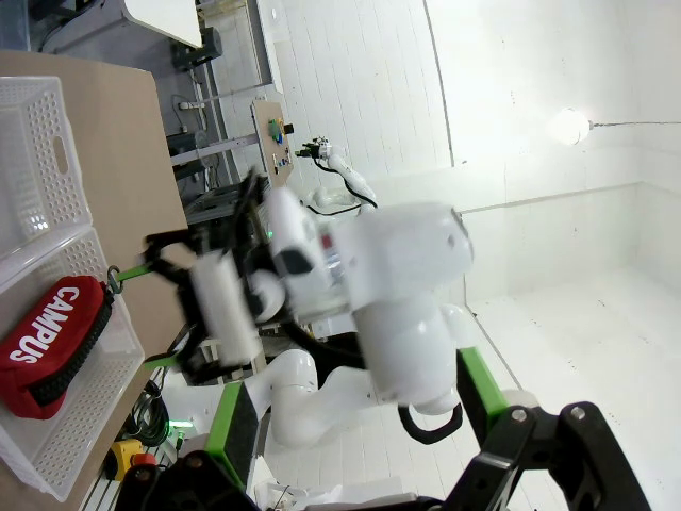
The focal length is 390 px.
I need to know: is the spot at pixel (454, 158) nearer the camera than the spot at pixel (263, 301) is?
no
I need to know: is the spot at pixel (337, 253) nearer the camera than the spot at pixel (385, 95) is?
yes
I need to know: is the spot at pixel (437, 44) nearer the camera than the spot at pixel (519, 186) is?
yes
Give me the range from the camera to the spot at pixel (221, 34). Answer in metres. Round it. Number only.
3.3
